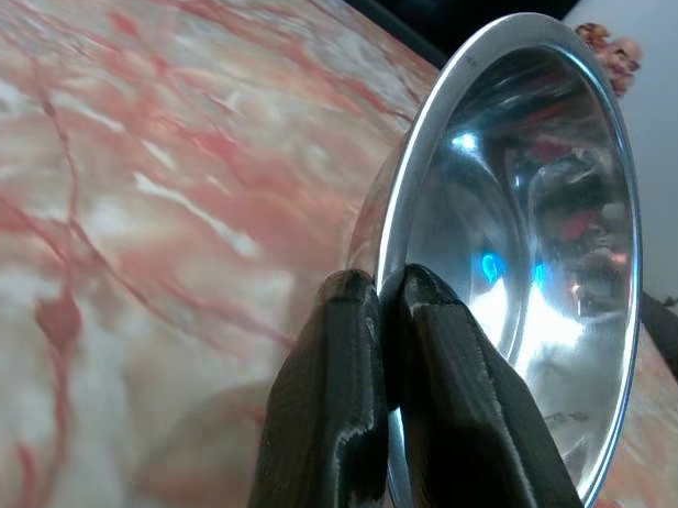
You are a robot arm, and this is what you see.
[INFO] depth of the surface at x=514, y=298 (metres): 0.198
[INFO] the surface at x=332, y=142/the surface at x=80, y=140 farther from lens: surface at x=332, y=142
[INFO] proximity winner the surface at x=282, y=110 vs the surface at x=577, y=260: surface at x=577, y=260
[INFO] lens-to-surface at x=201, y=175 distance (metres): 0.257
[INFO] estimated 3D distance, the surface at x=577, y=260 to the surface at x=282, y=110 (metres): 0.253
[INFO] the surface at x=263, y=448 depth from viewpoint (metres): 0.062
[INFO] distance from the surface at x=80, y=140 to the surface at x=332, y=142 (metres): 0.197
[INFO] range the surface at x=514, y=298 to the surface at x=201, y=175 (metres): 0.179
